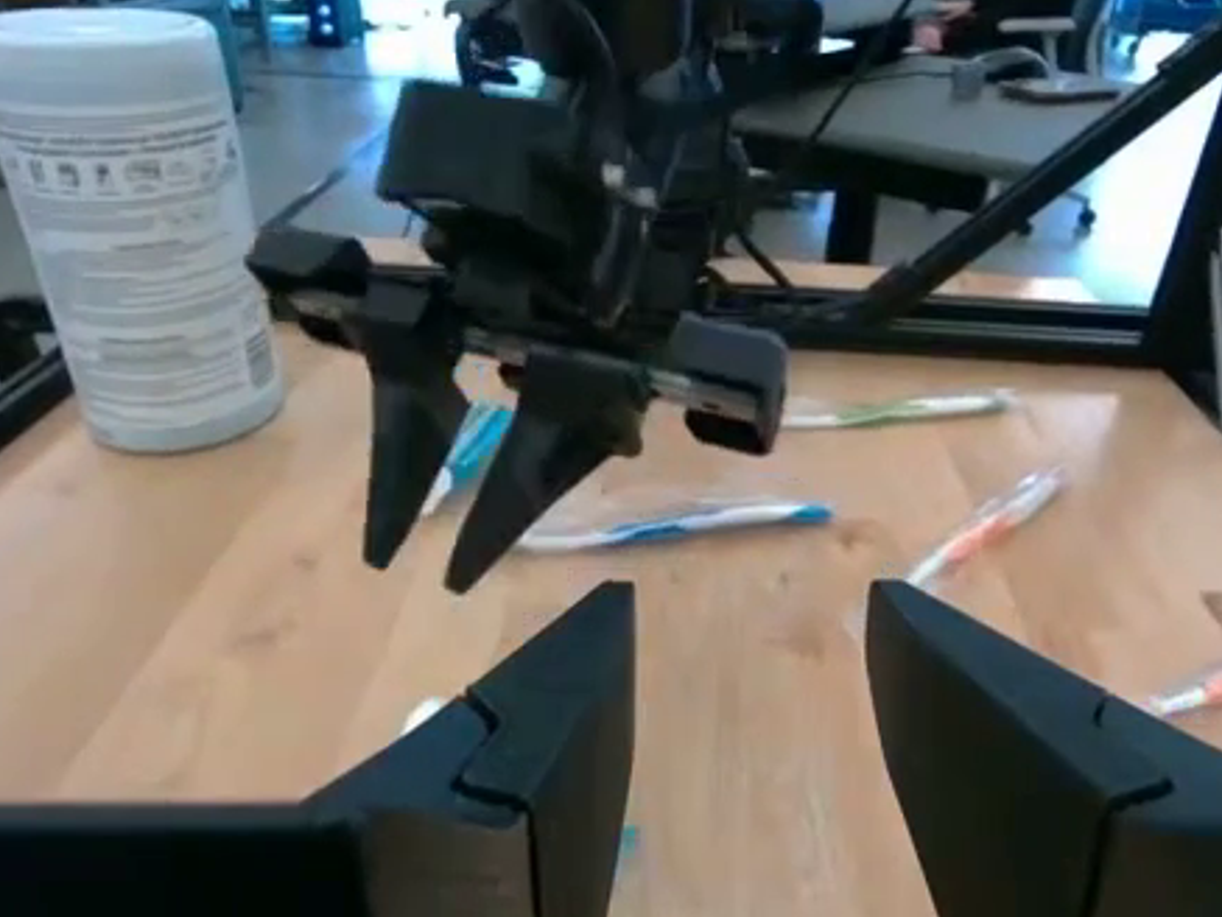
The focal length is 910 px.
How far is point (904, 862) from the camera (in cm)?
30.4
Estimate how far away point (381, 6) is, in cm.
518.0
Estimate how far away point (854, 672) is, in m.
0.378
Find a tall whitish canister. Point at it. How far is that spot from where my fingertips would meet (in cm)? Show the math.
Where the fingertips would meet: pixel (748, 611), depth: about 11.0 cm
Tall whitish canister: pixel (102, 82), depth: about 39.8 cm
Ahead = object depth - fingertip depth = 39.8 - 11.0 = 28.8 cm
Right of the fingertips: about -25.9 cm
Down from the fingertips: about -18.3 cm
Distance = sqrt(ahead^2 + right^2 + down^2) = sqrt(28.8^2 + (-25.9)^2 + (-18.3)^2) = 42.8 cm
